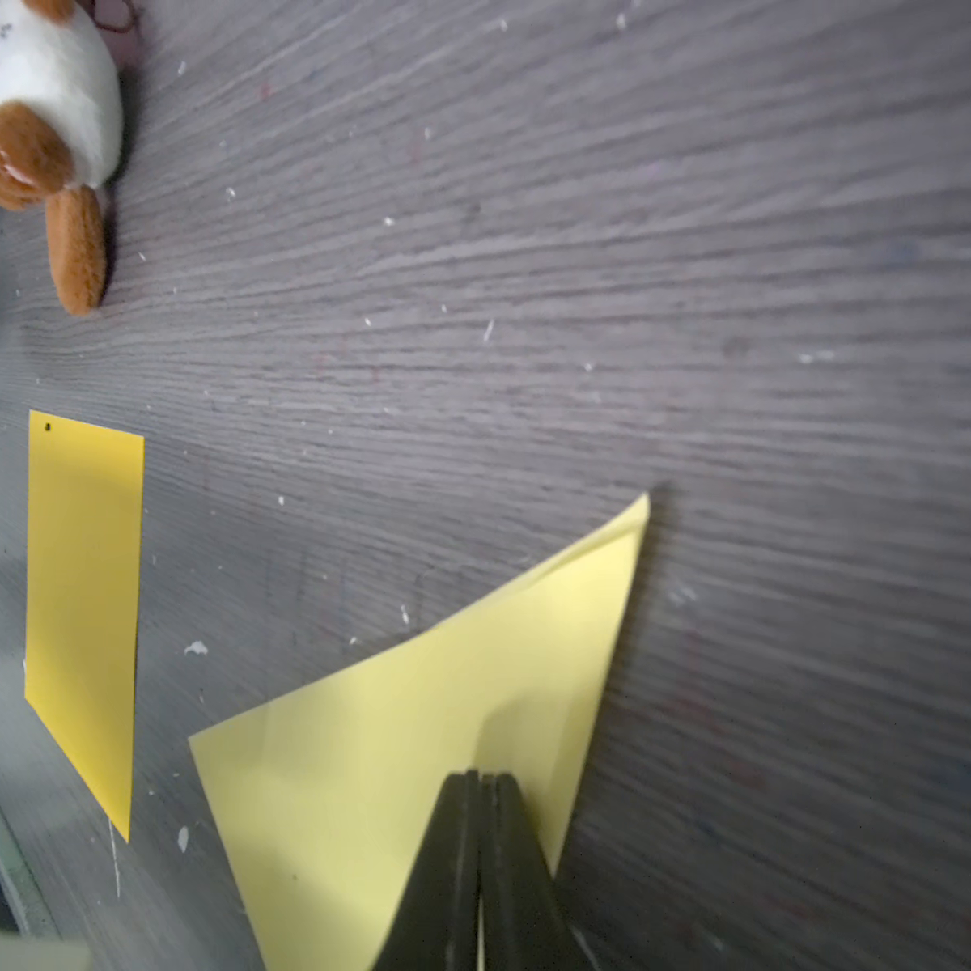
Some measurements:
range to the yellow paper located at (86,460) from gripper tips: 226 millimetres.
